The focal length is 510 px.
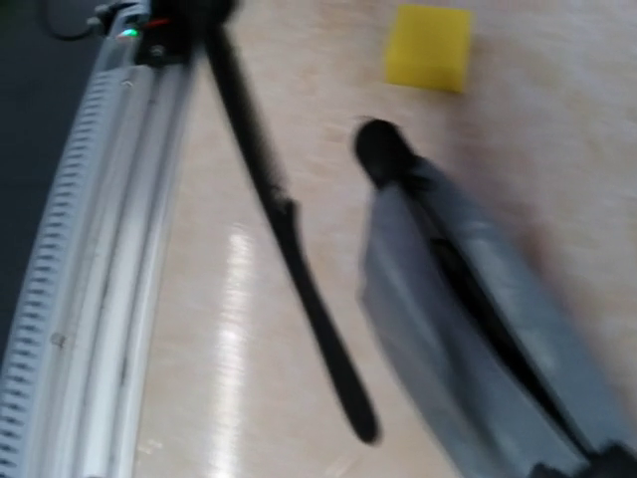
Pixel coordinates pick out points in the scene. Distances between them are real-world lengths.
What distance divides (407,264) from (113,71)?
0.417 m

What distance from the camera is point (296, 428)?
325 mm

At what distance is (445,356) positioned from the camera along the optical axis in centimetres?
24.2

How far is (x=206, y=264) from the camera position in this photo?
394 millimetres

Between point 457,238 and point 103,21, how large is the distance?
52.6 cm

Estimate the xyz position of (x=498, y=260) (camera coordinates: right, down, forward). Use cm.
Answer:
(9.9, 1.1, 26.4)

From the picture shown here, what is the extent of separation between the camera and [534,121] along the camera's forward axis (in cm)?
40.8

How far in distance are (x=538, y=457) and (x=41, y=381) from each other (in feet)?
1.162

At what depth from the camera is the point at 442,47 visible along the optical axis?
1.383ft

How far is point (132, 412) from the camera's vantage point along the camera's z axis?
347 mm

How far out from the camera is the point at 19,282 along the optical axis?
412mm

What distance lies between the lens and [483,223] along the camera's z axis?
0.276 m

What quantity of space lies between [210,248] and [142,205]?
83 millimetres

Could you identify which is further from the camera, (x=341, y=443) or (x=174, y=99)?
(x=174, y=99)

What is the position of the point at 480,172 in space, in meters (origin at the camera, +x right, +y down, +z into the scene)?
(0.133, -0.053, 0.393)

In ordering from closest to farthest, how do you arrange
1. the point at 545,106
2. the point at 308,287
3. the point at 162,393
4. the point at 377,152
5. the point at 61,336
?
the point at 308,287
the point at 377,152
the point at 162,393
the point at 61,336
the point at 545,106

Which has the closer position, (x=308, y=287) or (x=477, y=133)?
(x=308, y=287)
